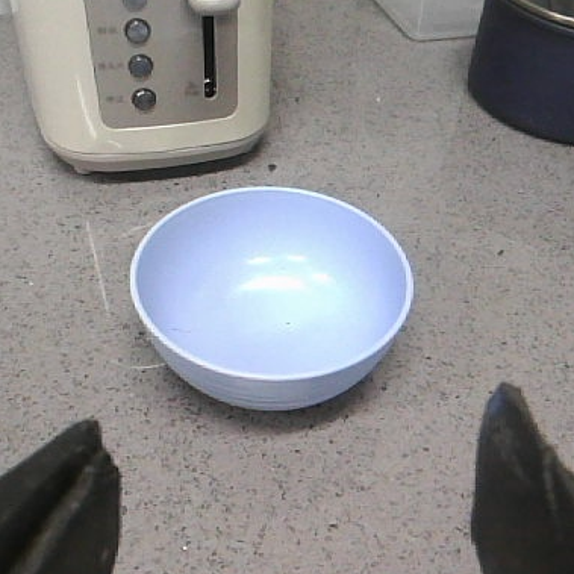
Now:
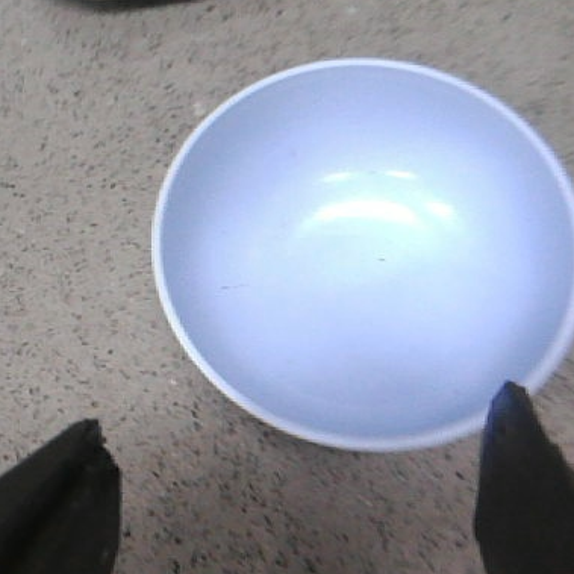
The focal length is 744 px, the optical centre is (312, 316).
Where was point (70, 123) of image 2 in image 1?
[71, 243]
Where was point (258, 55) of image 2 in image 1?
hidden
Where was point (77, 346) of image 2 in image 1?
[62, 372]
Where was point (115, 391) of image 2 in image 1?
[87, 400]
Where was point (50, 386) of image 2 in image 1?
[38, 396]
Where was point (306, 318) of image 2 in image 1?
[232, 353]
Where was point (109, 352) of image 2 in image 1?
[85, 376]
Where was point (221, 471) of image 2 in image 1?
[163, 449]
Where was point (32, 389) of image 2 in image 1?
[24, 398]
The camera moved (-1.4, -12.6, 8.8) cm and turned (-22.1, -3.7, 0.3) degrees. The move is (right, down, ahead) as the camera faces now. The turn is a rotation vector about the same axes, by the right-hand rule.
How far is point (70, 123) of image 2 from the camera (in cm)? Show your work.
Same point in image 1: (71, 243)
Lens distortion: small
With the camera's turn undone = (71, 243) rotated by (22.1, 3.7, -0.3) degrees = (97, -68)
Parallax in y = -68 - 123 = -191 px
Pixels from centre = -68 - 316 = -384 px
Depth = (focal length · move down - pixels from centre · move ahead) / parallax = (744 · (-12.6) - (-384) · 8.8) / (-191) = (-9374.4 - (-3379.2)) / (-191) = -5995.2 / (-191) = 31.4 cm
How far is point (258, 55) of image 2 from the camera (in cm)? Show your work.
Same point in image 1: hidden, so can't triangulate
Depth ≈ 32.7 cm
